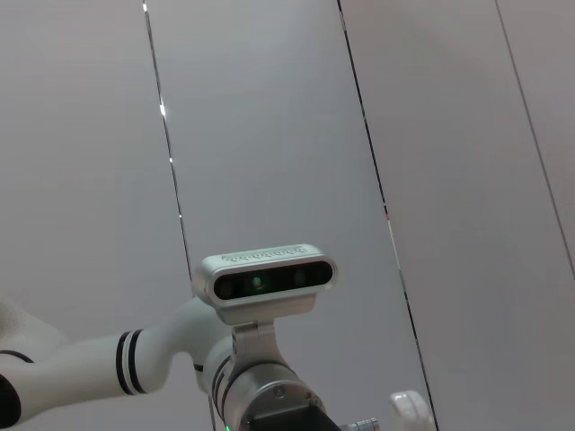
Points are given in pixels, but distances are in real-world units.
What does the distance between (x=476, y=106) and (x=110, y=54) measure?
644 millimetres

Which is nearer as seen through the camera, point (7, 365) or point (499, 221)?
point (7, 365)

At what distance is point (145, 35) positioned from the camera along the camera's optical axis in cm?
102.3

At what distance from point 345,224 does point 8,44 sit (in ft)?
2.230

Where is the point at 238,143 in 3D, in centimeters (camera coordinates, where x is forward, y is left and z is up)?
(103.1, 10.4, 13.9)

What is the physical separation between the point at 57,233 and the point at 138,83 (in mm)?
304

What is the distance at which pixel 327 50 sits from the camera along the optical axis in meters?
1.122

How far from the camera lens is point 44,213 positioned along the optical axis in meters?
0.908

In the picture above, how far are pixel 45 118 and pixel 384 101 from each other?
0.612 meters

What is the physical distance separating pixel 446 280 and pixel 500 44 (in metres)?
0.396

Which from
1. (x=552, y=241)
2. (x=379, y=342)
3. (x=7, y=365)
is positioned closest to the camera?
(x=7, y=365)

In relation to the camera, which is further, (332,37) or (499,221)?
(332,37)

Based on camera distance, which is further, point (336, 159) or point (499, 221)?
point (336, 159)

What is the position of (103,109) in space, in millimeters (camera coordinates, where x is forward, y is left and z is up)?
(974, 337, 191)

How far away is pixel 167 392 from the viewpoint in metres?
0.910

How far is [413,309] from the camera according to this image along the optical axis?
1049 millimetres

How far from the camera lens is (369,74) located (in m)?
1.081

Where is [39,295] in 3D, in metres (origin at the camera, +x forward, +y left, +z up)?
(0.882, 0.407, -0.127)

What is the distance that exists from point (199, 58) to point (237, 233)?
13.51 inches

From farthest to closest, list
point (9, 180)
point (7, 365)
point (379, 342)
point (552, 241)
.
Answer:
point (379, 342), point (9, 180), point (552, 241), point (7, 365)

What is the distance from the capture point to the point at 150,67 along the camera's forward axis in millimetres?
1012

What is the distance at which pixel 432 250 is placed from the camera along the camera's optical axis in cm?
96.8

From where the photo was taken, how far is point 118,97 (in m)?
0.985
